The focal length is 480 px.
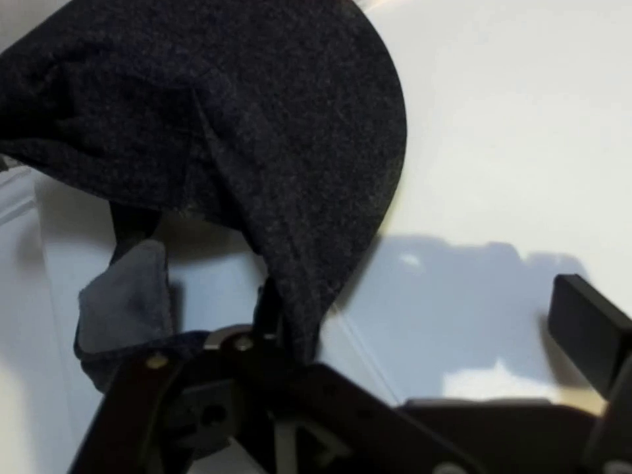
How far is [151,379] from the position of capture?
0.333 feet

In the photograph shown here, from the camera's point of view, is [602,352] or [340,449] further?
[602,352]

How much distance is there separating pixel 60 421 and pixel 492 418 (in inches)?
7.83

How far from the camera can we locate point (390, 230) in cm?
21.4

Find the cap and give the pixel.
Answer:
[314, 125]

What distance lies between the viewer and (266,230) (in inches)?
5.60

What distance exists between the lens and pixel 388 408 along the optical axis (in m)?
0.086

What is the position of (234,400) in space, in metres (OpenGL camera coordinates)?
(-0.019, -0.039, -0.115)

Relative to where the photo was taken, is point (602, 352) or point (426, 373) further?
point (426, 373)

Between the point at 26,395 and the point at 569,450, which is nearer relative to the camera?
the point at 569,450

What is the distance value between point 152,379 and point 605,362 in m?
0.114

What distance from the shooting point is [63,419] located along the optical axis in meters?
0.217

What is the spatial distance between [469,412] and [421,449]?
0.024m

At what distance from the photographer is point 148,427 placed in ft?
0.289

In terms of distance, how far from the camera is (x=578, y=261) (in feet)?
0.625

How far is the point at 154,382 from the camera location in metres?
0.100

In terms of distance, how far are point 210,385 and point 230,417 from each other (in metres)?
0.011

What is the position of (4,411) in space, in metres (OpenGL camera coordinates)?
(-0.144, -0.081, -0.227)
